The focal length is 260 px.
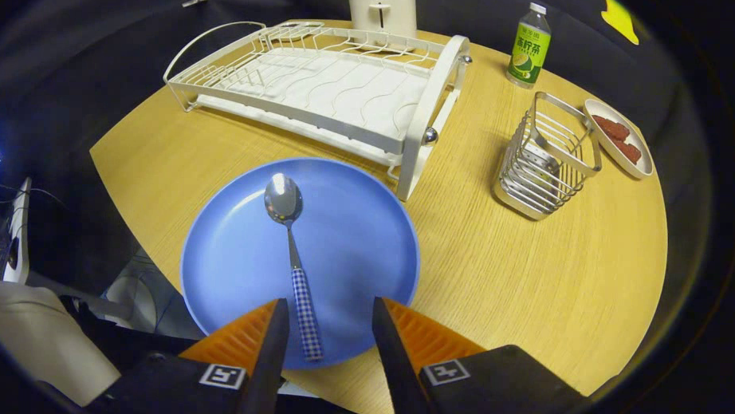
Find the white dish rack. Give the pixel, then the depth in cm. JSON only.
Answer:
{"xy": [324, 83], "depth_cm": 32.4}

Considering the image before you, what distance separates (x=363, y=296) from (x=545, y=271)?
6.35 inches

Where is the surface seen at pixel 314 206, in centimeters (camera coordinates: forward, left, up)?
(21.5, 4.4, 0.1)

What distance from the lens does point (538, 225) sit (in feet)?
0.689

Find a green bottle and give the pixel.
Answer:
[528, 47]

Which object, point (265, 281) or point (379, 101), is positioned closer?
point (265, 281)

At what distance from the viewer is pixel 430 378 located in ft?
0.203

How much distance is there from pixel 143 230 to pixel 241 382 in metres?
0.256

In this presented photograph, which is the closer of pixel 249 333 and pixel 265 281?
pixel 249 333

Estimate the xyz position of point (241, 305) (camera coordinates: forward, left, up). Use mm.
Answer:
(167, 92, -86)

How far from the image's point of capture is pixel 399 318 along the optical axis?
11.7cm

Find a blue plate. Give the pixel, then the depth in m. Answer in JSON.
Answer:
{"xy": [364, 238], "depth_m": 0.199}

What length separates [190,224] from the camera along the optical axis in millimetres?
211

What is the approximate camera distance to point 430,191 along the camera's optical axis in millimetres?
237

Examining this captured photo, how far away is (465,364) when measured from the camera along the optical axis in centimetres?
6.7

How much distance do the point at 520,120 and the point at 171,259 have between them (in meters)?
0.458

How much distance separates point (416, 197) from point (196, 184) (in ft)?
0.754

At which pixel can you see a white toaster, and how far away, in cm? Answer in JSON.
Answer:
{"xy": [382, 9], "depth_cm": 30.4}

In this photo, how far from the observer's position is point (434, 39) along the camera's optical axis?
0.464m

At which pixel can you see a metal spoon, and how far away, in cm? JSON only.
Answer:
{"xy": [291, 238], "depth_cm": 20.1}

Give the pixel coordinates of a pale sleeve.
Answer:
(45, 334)

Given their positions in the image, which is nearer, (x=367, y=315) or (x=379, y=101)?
(x=367, y=315)

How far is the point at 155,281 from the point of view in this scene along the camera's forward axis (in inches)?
29.48
